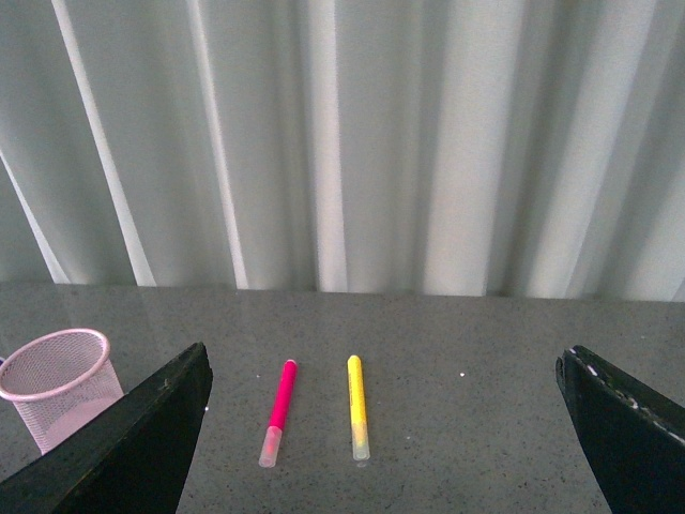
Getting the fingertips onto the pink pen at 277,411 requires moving 0.08 m left, 0.29 m down and 0.23 m forward.
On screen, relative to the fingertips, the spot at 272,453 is lower.
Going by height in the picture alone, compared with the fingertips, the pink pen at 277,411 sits lower.
